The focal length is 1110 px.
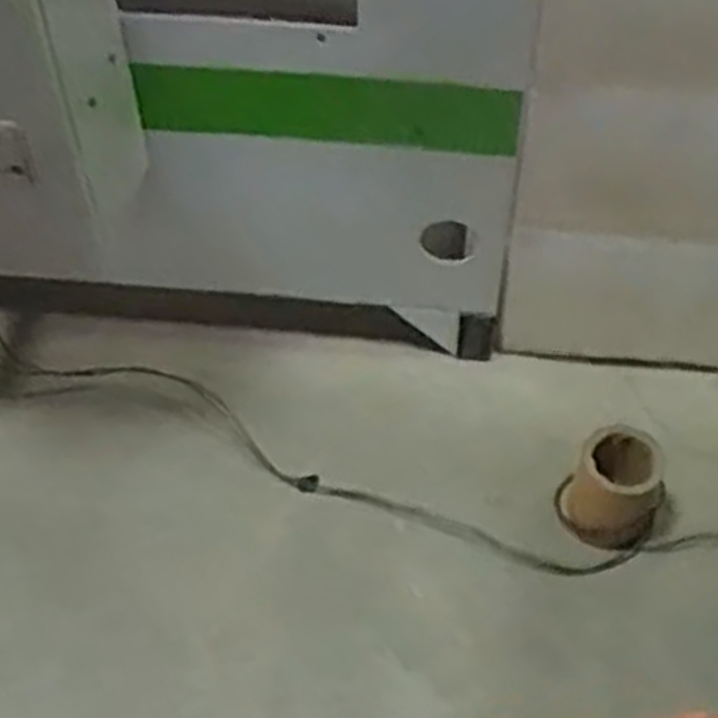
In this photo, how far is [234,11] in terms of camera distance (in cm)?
120.1

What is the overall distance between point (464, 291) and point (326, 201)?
0.235 m

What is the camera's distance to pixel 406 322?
156.0 centimetres

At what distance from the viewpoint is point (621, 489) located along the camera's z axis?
4.401 feet

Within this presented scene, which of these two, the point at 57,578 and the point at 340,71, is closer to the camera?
the point at 340,71

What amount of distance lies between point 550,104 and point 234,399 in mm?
615

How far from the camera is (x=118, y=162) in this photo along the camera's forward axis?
134.6 centimetres

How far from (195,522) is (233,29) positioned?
25.49 inches

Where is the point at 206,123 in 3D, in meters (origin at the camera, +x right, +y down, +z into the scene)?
(-0.182, -0.283, 1.320)

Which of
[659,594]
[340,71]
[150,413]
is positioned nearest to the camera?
[340,71]

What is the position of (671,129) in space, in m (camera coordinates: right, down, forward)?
(0.364, -0.268, 1.276)

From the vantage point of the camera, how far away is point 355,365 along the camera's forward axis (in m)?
1.597

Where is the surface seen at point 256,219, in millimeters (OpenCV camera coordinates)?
(-133, -183, 1440)

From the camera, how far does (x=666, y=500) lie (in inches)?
54.30

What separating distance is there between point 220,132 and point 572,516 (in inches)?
25.15

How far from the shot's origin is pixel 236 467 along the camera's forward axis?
4.939 ft

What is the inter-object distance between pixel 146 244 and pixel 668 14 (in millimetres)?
715

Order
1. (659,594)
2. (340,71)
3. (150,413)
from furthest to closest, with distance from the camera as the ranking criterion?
(150,413)
(659,594)
(340,71)

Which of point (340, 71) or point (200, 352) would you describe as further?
point (200, 352)

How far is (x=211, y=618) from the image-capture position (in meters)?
1.449

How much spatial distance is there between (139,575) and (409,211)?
59.3cm

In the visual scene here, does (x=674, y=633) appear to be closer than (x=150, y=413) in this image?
Yes

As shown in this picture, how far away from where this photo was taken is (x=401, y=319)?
156.2 cm
